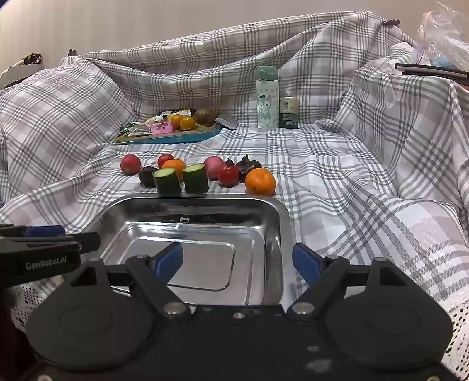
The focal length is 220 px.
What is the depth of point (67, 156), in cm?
43.4
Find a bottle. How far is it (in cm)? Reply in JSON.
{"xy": [266, 74], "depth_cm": 52.3}
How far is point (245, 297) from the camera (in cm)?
18.7
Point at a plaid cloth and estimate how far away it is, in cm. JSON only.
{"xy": [367, 146], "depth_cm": 43.9}
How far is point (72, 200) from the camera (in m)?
0.289
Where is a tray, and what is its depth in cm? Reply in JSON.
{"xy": [236, 241], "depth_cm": 25.4}
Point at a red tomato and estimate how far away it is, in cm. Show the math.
Pixel: (228, 173)
Edge pixels: (228, 159), (228, 187)
Size in pixels = 187 - 159 = 28 px
Actual size ~ 4.2 cm
Depth = focal length * actual size / size in pixels = 220 * 4.2 / 28 = 33.0 cm
